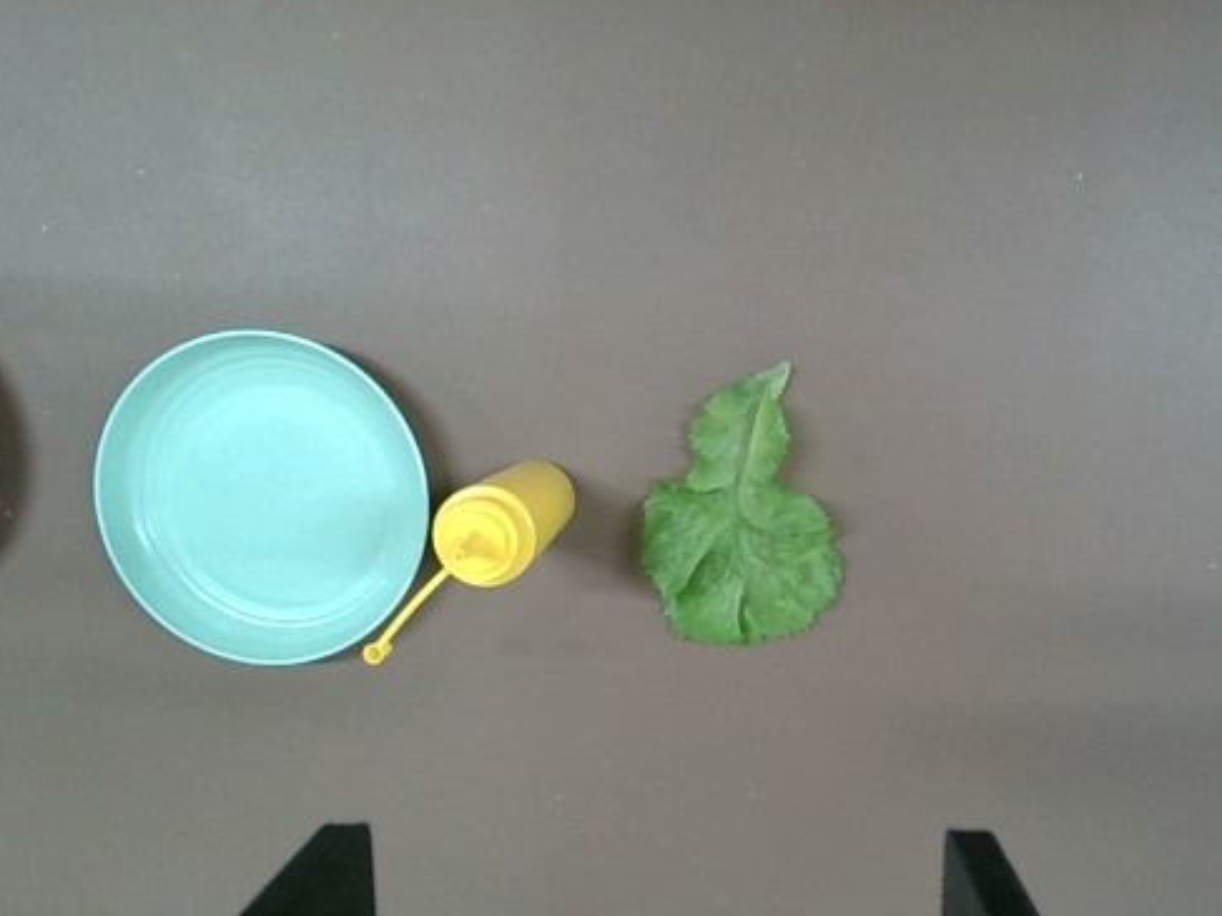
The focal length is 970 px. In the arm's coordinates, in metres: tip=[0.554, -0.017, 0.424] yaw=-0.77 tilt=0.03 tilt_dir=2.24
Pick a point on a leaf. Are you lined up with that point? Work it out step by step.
Leaf: at (738, 555)
Going straight down, the gripper lands at: (725, 521)
Gap right in the image ~ 0.007 m
Gap up in the image ~ -0.021 m
Image right, in the arm's axes = (cos(yaw), sin(yaw)) = (cos(-0.77), sin(-0.77)) = (0.718, -0.696)
Image up, in the arm's axes = (-sin(yaw), cos(yaw)) = (0.696, 0.718)
Move = gap right * image right + gap up * image up = 0.007 * (0.718, -0.696) + (-0.021) * (0.696, 0.718) = (-0.010, -0.020) m
Target = tip + move = (0.554, -0.017) + (-0.010, -0.020) = (0.544, -0.037) m
Length of the move = sqrt((-0.010)**2 + (-0.020)**2) = 0.022 m
Lined up (within 0.02 m)? 0.022 >= 0.02, so no
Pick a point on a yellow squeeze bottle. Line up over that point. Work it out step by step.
Yellow squeeze bottle: at (500, 520)
Going straight down, the gripper lands at: (725, 521)
Gap right in the image ~ -0.097 m
Gap up in the image ~ 0.020 m
Image right, in the arm's axes = (cos(yaw), sin(yaw)) = (cos(-0.77), sin(-0.77)) = (0.718, -0.696)
Image up, in the arm's axes = (-sin(yaw), cos(yaw)) = (0.696, 0.718)
Move = gap right * image right + gap up * image up = -0.097 * (0.718, -0.696) + 0.020 * (0.696, 0.718) = (-0.056, 0.082) m
Target = tip + move = (0.554, -0.017) + (-0.056, 0.082) = (0.498, 0.065) m
Length of the move = sqrt((-0.056)**2 + 0.082**2) = 0.099 m
Already lined up (within 0.02 m)? 0.099 >= 0.02, so no
